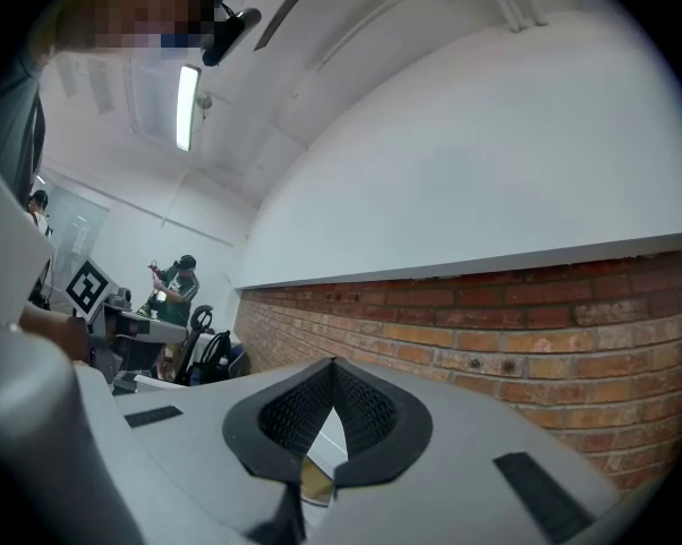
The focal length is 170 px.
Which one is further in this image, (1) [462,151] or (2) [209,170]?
(2) [209,170]

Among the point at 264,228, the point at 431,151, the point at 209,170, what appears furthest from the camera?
the point at 209,170

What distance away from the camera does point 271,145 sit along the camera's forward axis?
181.9 centimetres

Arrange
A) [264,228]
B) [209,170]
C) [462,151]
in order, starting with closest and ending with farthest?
[462,151], [264,228], [209,170]

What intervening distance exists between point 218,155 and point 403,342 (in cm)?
326.7

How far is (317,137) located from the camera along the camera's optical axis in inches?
65.64

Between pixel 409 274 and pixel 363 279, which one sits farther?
pixel 363 279

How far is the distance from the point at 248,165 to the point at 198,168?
107.0cm

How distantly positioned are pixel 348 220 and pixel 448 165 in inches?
16.46

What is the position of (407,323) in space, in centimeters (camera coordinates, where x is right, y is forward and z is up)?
(21.5, 52.5, -16.6)

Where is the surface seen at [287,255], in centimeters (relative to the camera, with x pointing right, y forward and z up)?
(-35.2, 108.8, 11.1)

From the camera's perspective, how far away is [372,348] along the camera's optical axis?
1.923 feet

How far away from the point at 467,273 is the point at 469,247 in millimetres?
96

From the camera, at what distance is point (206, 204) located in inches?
91.82

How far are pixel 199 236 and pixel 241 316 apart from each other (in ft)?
4.915

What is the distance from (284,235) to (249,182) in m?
2.100

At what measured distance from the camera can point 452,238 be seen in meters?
0.365

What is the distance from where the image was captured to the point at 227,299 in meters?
2.454

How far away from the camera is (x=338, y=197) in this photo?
2.734ft

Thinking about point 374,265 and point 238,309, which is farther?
point 238,309

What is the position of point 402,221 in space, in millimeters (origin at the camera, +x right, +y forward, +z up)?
(187, 492, 155)

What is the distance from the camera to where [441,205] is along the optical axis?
16.12 inches

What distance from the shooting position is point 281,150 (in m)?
1.872
